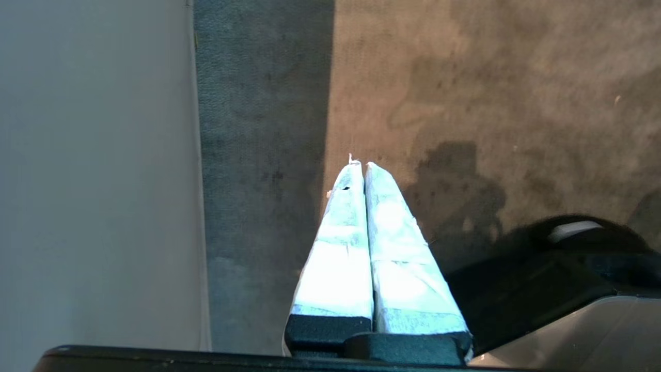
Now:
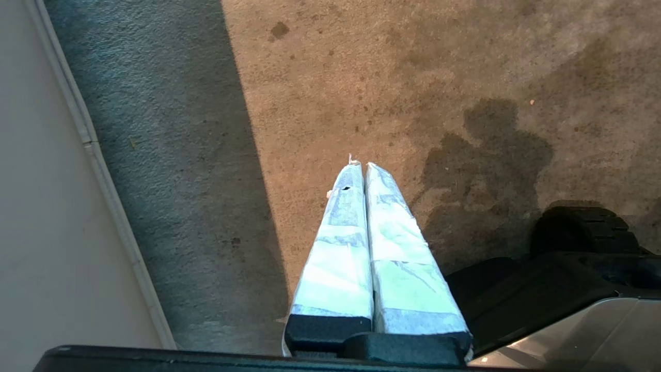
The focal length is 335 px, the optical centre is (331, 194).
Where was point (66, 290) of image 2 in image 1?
[154, 143]
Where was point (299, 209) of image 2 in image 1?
[355, 156]
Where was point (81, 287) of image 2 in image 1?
[163, 149]
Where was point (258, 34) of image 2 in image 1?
out of view
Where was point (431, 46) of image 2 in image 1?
[539, 15]
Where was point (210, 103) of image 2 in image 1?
[295, 17]
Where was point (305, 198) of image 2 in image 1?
[365, 145]
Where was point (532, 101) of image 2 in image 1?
[618, 97]
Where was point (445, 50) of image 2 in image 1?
[551, 24]
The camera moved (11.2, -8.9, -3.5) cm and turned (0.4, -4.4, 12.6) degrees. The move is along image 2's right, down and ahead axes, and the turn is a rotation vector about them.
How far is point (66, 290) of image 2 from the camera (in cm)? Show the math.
Match in image 1: (154, 143)
Lens distortion: small
Without the rotation = (154, 143) rotated by (-0.4, 4.4, -12.6) degrees = (179, 183)
Disparity in x = 179 − 66 = 113 px
Pixels from centre = 179 − 331 = -152 px
Depth = (focal length × move right − pixels from centre × move ahead) / disparity = (335 × 11.2 − (-152) × (-3.5)) / 113 = (3752 − 532) / 113 = 3220 / 113 = 28.5 cm
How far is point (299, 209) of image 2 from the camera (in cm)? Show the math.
Match in image 1: (355, 156)
Lens distortion: small
Without the rotation = (355, 156) rotated by (-0.4, 4.4, -12.6) degrees = (372, 151)
Disparity in x = 372 − 299 = 73 px
Pixels from centre = 372 − 331 = 41 px
Depth = (focal length × move right − pixels from centre × move ahead) / disparity = (335 × 11.2 − 41 × (-3.5)) / 73 = (3752 − (-143.5)) / 73 = 3895.5 / 73 = 53.4 cm
